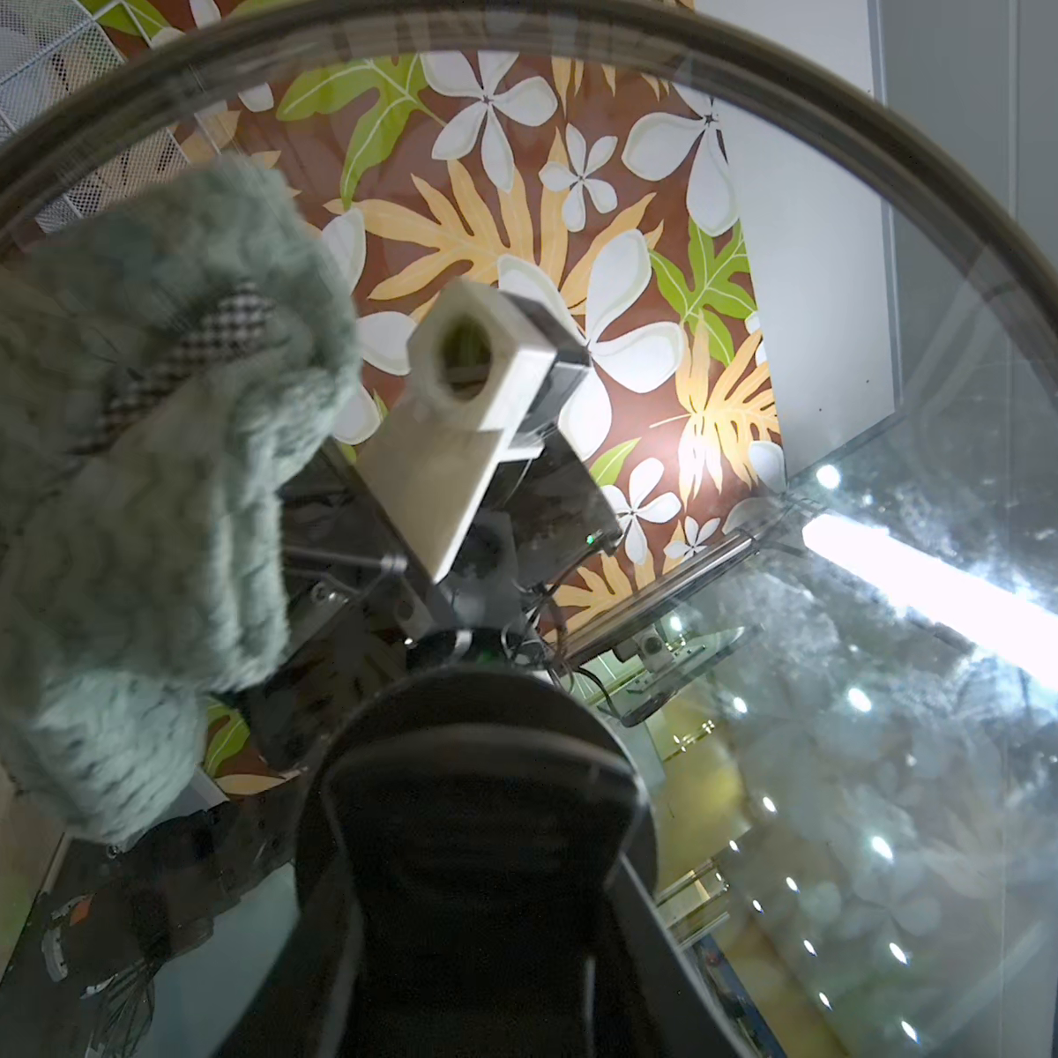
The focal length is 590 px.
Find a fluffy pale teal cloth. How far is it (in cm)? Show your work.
Position in the image: (93, 570)
Opposite edges: (24, 257), (262, 678)
Apparent size = √((262 − 24)² + (678 − 257)²) = 484 px
Actual size ≈ 9.0 cm
Distance = focal length × actual size ÷ apparent size = 590 × 9.0 ÷ 484 = 11.0 cm
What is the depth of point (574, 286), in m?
0.708
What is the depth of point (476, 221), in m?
0.656
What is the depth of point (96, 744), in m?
0.127
